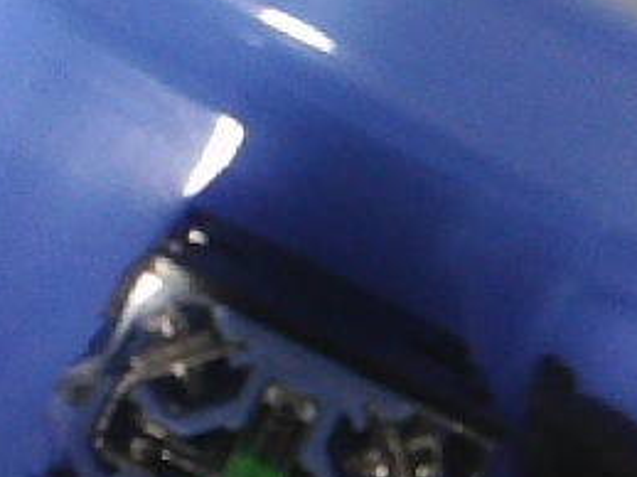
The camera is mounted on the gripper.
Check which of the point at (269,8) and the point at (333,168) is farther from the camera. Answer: the point at (333,168)
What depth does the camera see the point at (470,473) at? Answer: approximately 10.5 cm
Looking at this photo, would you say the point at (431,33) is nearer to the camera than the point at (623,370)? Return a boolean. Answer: true
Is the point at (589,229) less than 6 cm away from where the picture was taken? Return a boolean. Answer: false
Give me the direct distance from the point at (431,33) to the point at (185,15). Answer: approximately 2.3 cm
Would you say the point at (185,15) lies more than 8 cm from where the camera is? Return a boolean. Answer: true
